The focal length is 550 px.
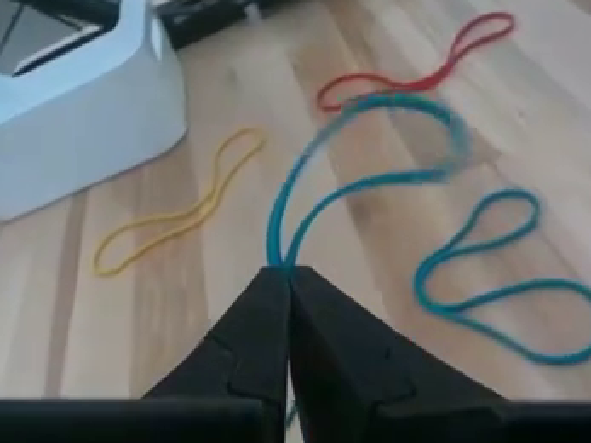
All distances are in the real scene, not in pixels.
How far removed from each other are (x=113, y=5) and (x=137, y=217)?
22.6cm

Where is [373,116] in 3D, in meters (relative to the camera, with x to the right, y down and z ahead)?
(0.048, -0.066, 0.352)

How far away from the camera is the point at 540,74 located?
326 mm

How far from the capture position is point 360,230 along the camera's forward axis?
0.968ft

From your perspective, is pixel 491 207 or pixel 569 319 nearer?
pixel 569 319

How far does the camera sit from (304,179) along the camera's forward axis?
33.5 centimetres

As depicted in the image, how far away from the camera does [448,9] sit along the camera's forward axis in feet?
1.32

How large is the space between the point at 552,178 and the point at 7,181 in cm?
35.6

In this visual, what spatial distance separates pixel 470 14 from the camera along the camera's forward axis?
0.39 metres

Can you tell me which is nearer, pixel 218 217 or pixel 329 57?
pixel 218 217

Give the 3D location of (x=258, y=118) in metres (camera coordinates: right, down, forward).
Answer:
(-0.028, -0.075, 0.396)

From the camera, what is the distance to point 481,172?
294mm

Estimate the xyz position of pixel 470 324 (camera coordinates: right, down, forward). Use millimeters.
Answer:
(72, 43, 242)

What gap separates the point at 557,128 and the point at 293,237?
0.480ft

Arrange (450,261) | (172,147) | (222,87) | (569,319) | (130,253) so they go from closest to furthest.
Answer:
(569,319) → (450,261) → (130,253) → (172,147) → (222,87)

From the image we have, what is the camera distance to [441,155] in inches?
12.24

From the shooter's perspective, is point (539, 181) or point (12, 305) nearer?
point (539, 181)

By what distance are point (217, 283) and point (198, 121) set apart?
0.540 ft

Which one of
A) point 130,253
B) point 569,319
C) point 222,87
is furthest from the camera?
point 222,87

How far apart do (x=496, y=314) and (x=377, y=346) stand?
18.4 cm

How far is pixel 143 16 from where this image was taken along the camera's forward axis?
0.39 m

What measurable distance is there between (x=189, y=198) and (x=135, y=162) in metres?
0.07

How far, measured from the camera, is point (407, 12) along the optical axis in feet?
1.37
